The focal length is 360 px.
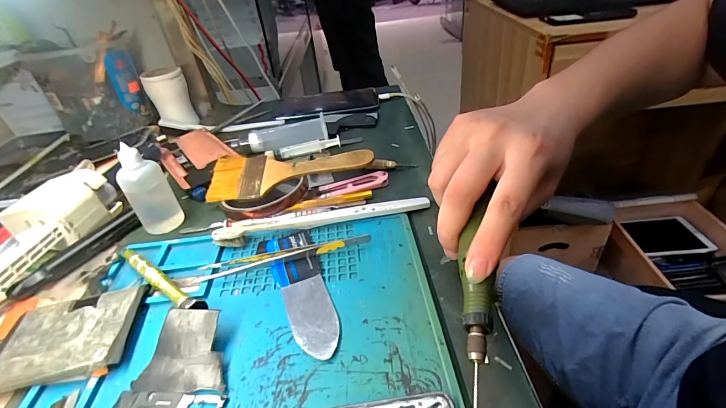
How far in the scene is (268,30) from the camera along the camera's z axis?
111.1 cm

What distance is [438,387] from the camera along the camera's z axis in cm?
19.6

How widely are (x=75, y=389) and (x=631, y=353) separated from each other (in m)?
0.559

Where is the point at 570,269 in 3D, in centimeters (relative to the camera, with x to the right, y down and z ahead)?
(33.4, 10.5, 58.5)

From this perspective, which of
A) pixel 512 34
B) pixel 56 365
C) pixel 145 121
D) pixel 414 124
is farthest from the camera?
pixel 512 34

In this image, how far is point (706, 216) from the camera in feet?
3.485

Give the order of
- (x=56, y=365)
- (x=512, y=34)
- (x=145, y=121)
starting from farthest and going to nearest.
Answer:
(x=512, y=34) > (x=145, y=121) > (x=56, y=365)

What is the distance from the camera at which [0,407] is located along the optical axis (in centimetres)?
21.3

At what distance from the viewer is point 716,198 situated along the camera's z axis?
4.202 ft

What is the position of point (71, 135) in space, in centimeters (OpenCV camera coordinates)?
(-37.9, -8.9, 47.2)

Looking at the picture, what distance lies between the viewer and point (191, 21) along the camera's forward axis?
44.9 cm

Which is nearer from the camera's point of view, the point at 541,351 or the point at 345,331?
the point at 345,331

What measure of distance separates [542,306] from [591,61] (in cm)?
38.3

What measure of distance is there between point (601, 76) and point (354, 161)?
221 mm

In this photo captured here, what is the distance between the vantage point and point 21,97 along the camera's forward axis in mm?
507

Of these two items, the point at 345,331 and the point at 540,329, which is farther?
the point at 540,329

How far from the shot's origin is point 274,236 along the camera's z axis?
31.2cm

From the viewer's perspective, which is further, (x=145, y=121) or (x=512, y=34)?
(x=512, y=34)

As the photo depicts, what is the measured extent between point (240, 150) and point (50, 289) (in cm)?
22.5

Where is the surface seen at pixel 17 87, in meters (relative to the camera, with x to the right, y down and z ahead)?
(-0.473, -0.160, 0.499)

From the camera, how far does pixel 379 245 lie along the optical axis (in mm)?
289

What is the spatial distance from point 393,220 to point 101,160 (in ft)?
1.178

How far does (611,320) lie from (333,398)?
0.454 meters
